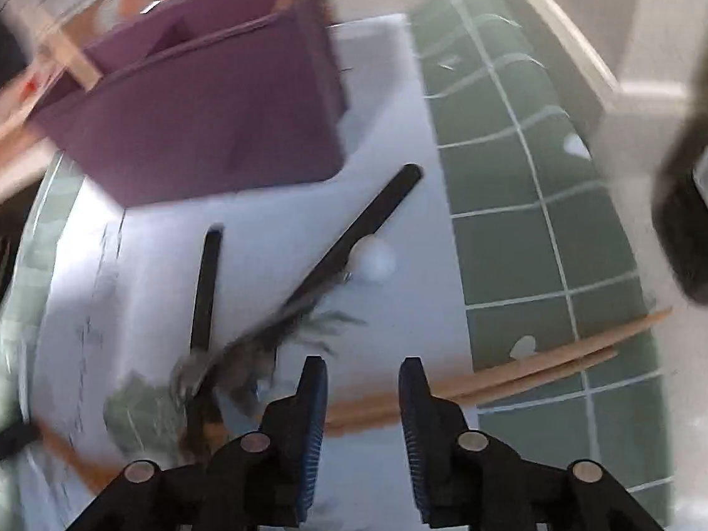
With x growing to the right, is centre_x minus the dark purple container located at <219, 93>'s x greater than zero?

yes

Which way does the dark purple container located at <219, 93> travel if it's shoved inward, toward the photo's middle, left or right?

right

